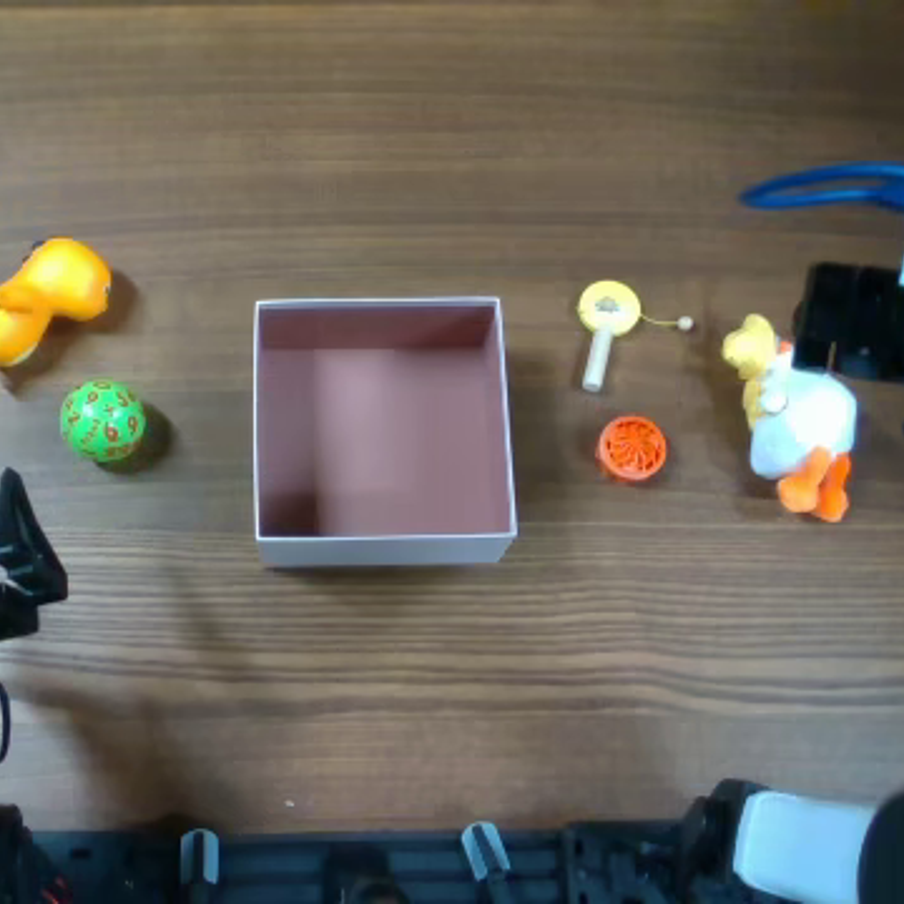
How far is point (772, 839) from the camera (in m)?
0.65
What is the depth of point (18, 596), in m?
0.72
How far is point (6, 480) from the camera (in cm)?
73.3
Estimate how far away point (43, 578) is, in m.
0.71
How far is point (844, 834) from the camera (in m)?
0.56
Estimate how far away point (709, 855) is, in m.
0.71
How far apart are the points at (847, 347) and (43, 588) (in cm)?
51.1
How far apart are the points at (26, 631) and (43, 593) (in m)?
0.03
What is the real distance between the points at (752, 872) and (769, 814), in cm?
3.5
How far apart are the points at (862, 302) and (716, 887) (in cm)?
38.1
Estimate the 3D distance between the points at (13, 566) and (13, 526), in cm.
2.5
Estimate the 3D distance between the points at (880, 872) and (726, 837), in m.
0.23
